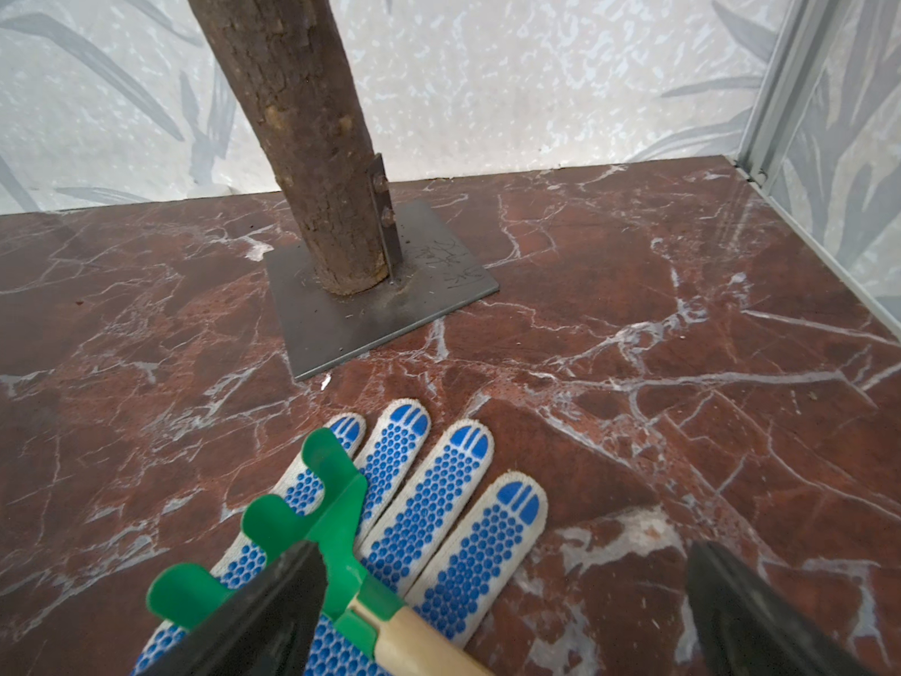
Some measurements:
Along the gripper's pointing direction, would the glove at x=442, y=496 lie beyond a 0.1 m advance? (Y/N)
N
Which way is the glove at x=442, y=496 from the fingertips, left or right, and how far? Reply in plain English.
Just about 0.029 m left.
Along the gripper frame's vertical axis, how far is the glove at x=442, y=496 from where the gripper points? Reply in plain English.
Go 0.052 m down.
